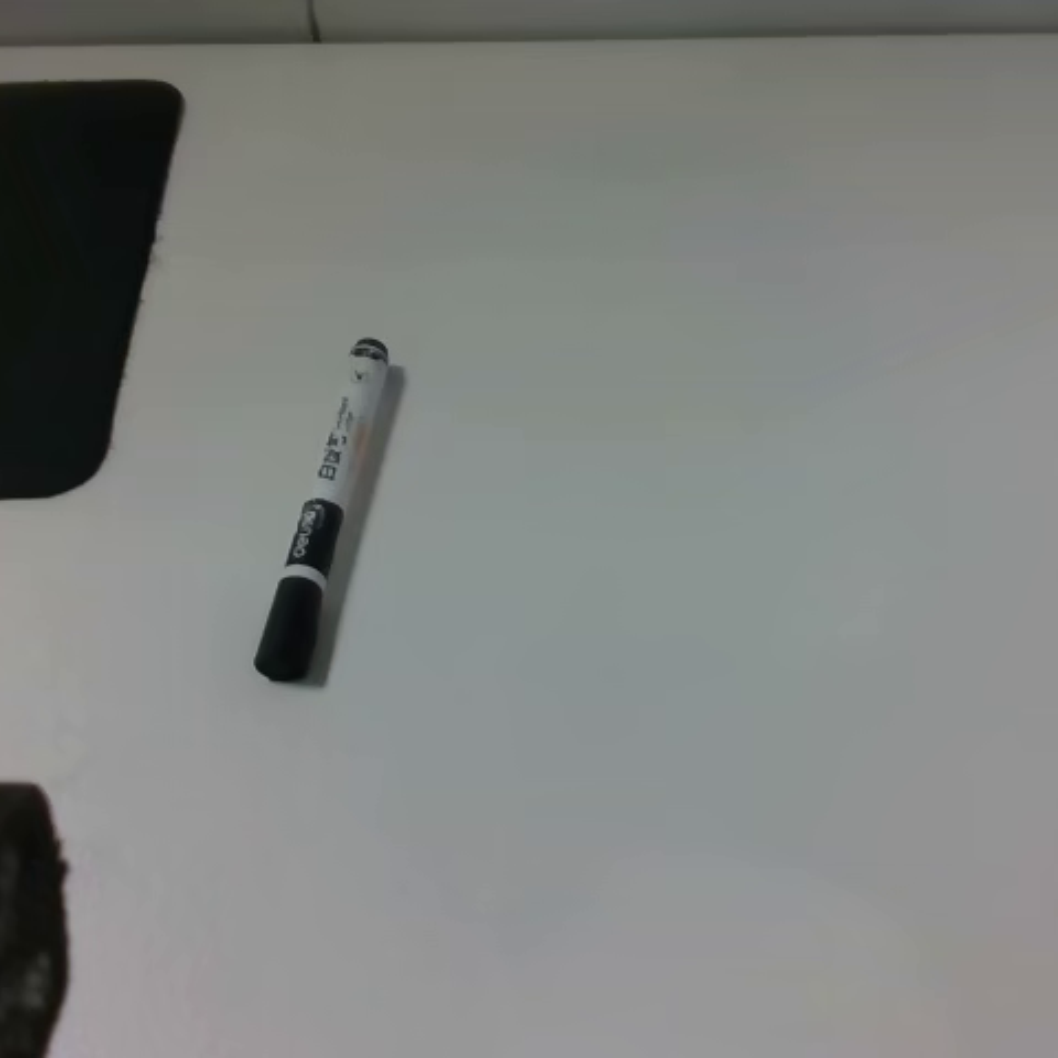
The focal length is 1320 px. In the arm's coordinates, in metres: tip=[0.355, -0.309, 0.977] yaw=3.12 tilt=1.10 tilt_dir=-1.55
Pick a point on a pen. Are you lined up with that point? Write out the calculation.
Pen: at (292, 629)
Spot straight below the gripper: below the picture
Offset right in the picture ≈ -0.094 m
Offset up in the picture ≈ 0.193 m
Picture right, in the arm's axes = (cos(yaw), sin(yaw)) = (cos(3.12), sin(3.12)) = (-1.000, 0.022)
Picture up, in the arm's axes = (-sin(yaw), cos(yaw)) = (-0.022, -1.000)
Move = offset right × picture right + offset up × picture up = -0.094 × (-1.000, 0.022) + 0.193 × (-0.022, -1.000) = (0.090, -0.195) m
Goal = tip + move = (0.355, -0.309) + (0.090, -0.195) = (0.445, -0.504) m
Length of the move = √(0.090² + (-0.195)²) = 0.215 m
Lined up (within 0.02 m)? 0.215 ≥ 0.02, so no
